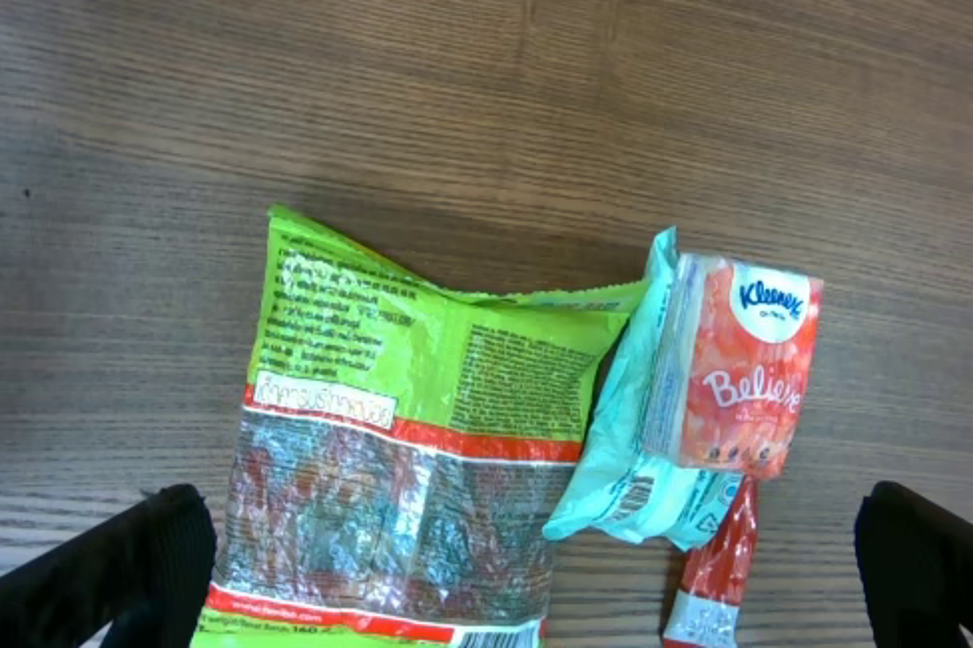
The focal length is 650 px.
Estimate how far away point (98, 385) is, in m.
0.228
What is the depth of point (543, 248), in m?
0.270
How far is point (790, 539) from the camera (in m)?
0.310
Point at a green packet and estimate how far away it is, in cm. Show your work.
Location: (419, 387)
Edge pixels: (240, 427), (563, 486)
Size in the image = √((563 - 240)² + (486 - 427)²) = 328 px
Actual size ≈ 12.0 cm
Distance from the camera = focal length · actual size / size in the image = 650 · 12.0 / 328 = 23.8 cm
